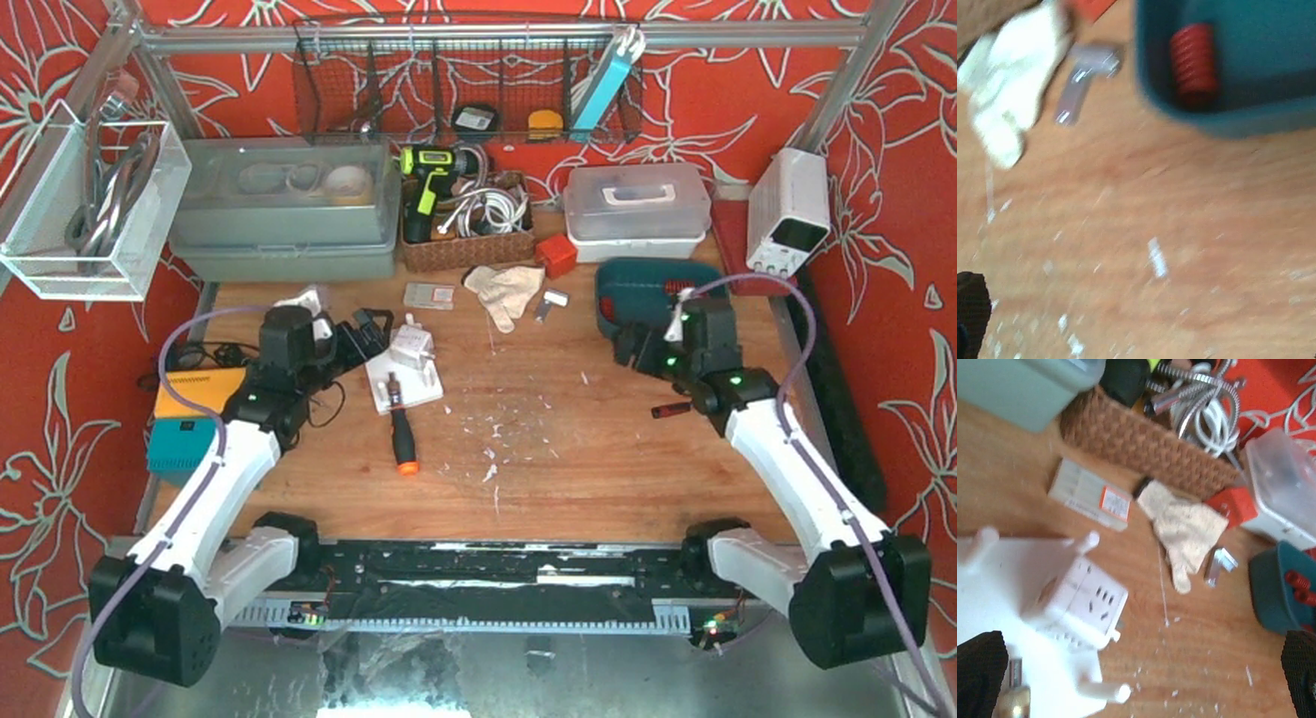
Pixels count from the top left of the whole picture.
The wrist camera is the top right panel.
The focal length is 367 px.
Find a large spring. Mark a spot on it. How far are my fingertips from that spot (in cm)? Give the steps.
Where the fingertips would meet: pixel (1153, 287), depth: about 9.6 cm
Large spring: pixel (1193, 60), depth: about 25.6 cm
Ahead = object depth - fingertip depth = 25.6 - 9.6 = 16.0 cm
Right of the fingertips: about 2.9 cm
Down from the fingertips: about -10.4 cm
Straight-line distance = sqrt(ahead^2 + right^2 + down^2) = sqrt(16.0^2 + 2.9^2 + (-10.4)^2) = 19.3 cm
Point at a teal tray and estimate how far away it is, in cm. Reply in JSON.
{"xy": [1265, 116], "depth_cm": 19.5}
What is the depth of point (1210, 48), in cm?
26.4
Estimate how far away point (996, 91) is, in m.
0.363
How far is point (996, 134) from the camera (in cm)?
34.8
